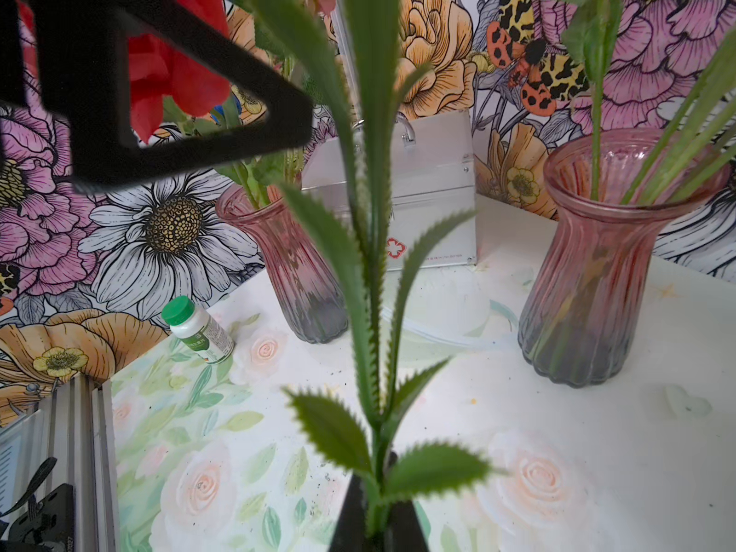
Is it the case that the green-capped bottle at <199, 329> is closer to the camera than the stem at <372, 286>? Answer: No
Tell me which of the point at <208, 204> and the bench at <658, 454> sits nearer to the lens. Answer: bench at <658, 454>
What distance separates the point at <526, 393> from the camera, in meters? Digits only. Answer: 0.332
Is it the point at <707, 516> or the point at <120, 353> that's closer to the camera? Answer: point at <707, 516>
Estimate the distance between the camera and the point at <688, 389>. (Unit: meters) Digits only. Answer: 0.294
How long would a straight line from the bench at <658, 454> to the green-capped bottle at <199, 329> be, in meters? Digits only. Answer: 0.536
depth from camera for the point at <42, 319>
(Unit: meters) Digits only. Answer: 0.499
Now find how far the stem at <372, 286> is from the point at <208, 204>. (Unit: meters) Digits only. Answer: 0.602
